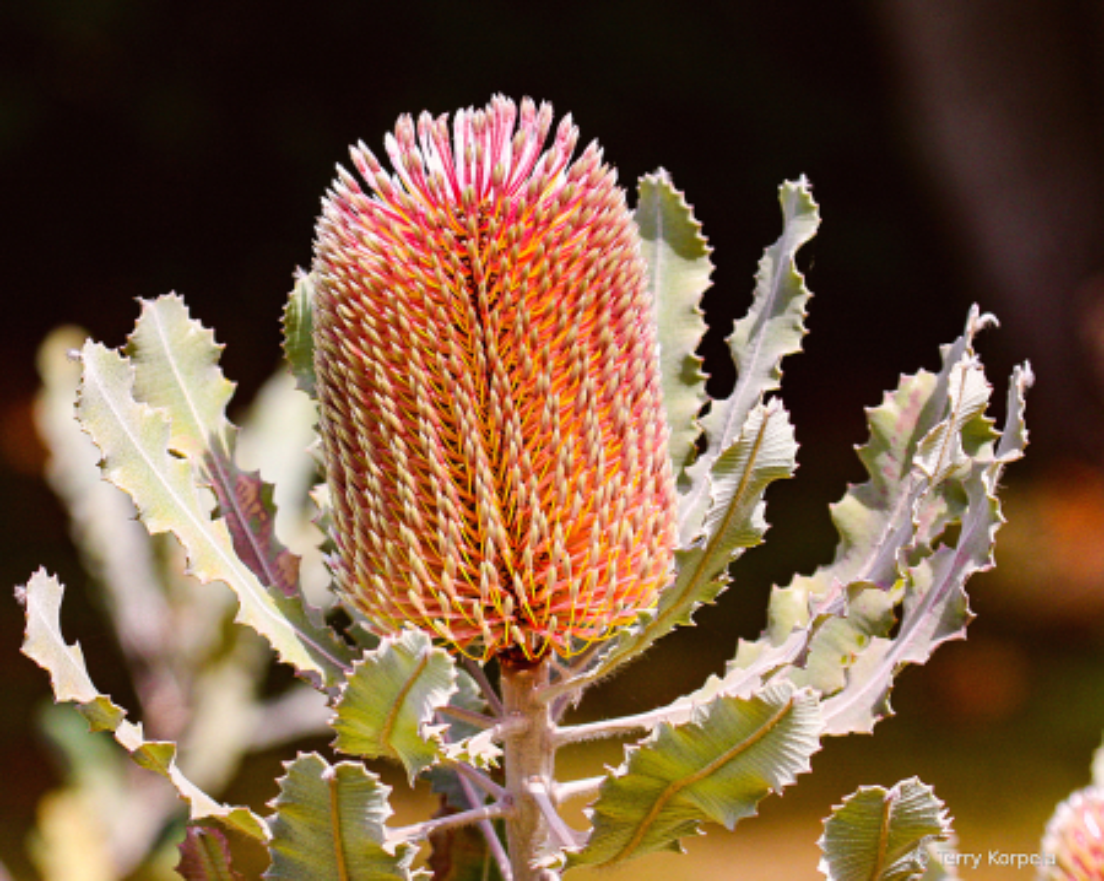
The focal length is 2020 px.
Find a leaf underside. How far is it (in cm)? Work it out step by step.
Pixel: (192, 465)
Opposite edges: (104, 347), (315, 680)
Span in the image = sqrt((315 - 104)^2 + (680 - 347)^2) = 394 px
Physical span: about 8.0 cm
Depth = focal length * physical span / span in the image = 2020 * 8.0 / 394 = 41.0 cm
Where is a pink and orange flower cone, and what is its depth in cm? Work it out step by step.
Pixel: (491, 388)
Opposite edges: (462, 114), (521, 658)
Span in the image = sqrt((521 - 462)^2 + (658 - 114)^2) = 547 px
Physical span: about 10.7 cm
Depth = focal length * physical span / span in the image = 2020 * 10.7 / 547 = 39.5 cm
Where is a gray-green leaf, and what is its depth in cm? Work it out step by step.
Pixel: (759, 344)
Opposite edges: (685, 541), (808, 182)
Span in the image = sqrt((808 - 685)^2 + (541 - 182)^2) = 379 px
Physical span: about 8.1 cm
Depth = focal length * physical span / span in the image = 2020 * 8.1 / 379 = 43.2 cm
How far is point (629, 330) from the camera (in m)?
0.401
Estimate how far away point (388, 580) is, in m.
0.400
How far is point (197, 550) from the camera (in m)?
0.395
